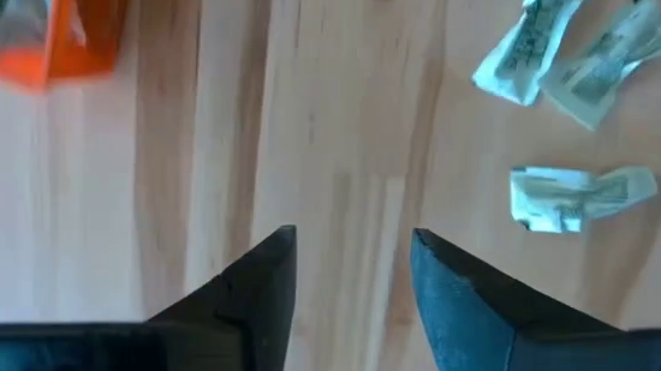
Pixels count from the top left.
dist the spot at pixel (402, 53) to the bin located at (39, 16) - 195 mm
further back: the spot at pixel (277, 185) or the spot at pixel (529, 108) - the spot at pixel (277, 185)
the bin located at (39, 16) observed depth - 203 mm
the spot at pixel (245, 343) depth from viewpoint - 61 mm
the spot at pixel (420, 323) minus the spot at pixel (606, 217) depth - 29 mm
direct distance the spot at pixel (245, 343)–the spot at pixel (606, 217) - 201 mm
